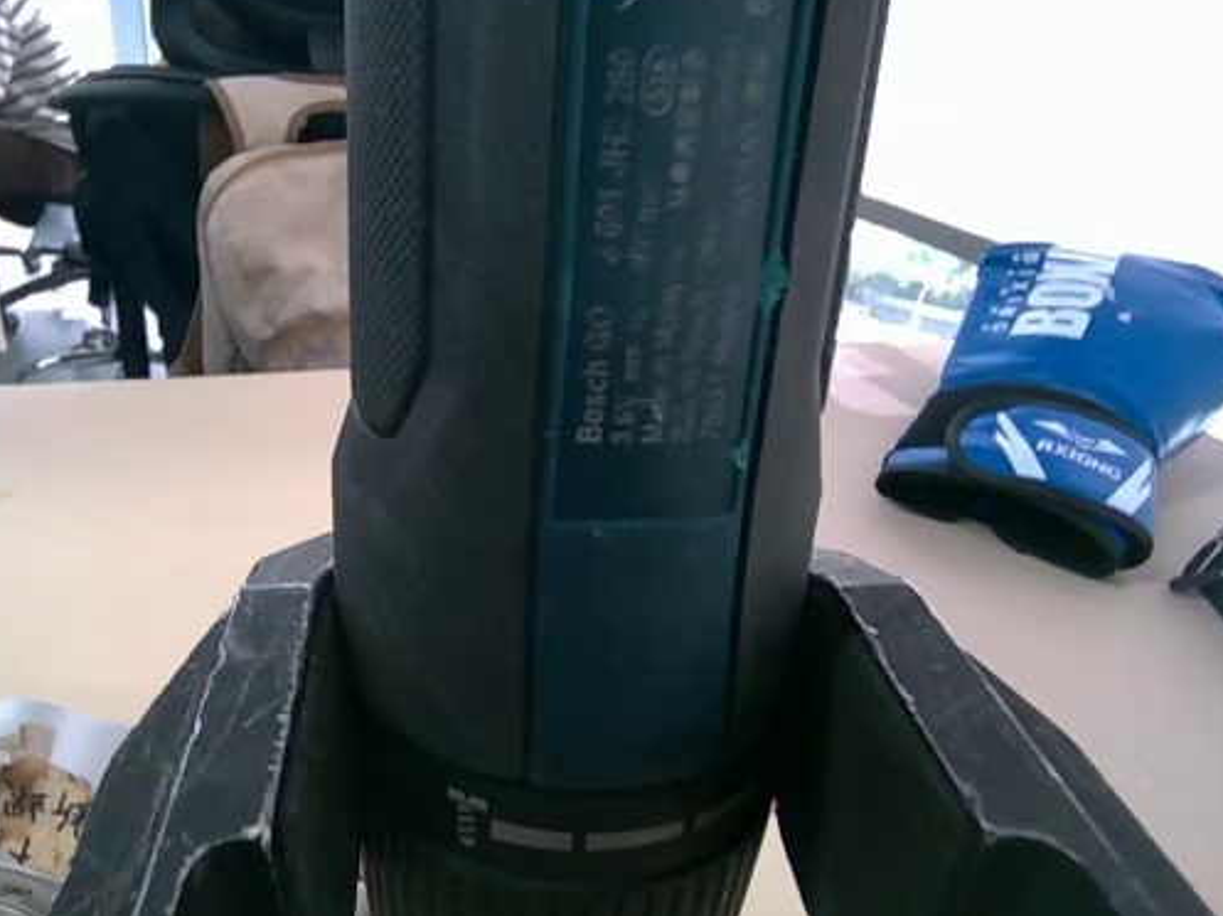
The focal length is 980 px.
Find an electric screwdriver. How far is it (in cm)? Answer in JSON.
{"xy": [609, 119], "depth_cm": 5.6}
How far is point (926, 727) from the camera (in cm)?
6.1
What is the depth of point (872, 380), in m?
0.678
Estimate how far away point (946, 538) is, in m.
0.495
